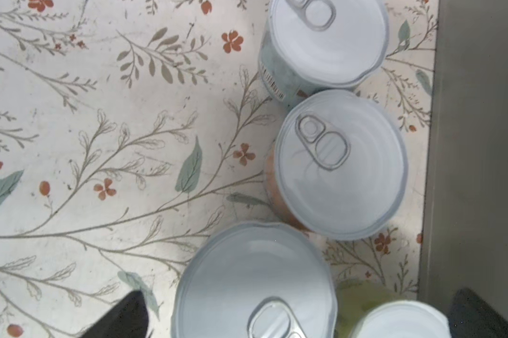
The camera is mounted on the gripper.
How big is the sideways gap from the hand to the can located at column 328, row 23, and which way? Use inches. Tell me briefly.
For the can located at column 328, row 23: 0.8 inches right.

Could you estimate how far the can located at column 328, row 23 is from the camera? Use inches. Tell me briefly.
Looks like 7.4 inches.

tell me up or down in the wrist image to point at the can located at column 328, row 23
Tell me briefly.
Looks like up.

